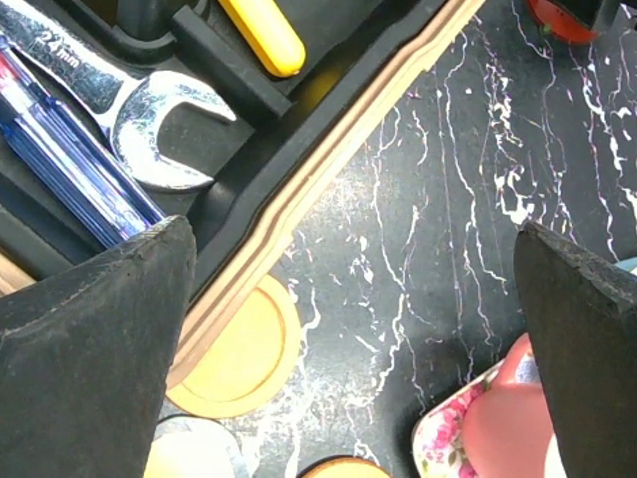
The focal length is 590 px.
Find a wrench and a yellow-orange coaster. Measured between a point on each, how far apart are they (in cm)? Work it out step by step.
Wrench: pixel (129, 101), depth ≈ 22.4 cm
Yellow-orange coaster: pixel (242, 372), depth ≈ 34.9 cm
Gap in the image plane ≈ 15.1 cm
Depth gap = 34.9 − 22.4 = 12.5 cm
Total distance = √(gap in the image plane² + depth gap²) = √(15.1² + 12.5²) = 19.6 cm
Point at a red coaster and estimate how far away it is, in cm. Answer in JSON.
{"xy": [557, 22], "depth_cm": 49.9}
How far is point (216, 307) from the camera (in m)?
0.19
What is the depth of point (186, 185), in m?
0.23
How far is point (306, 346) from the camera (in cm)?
37.3
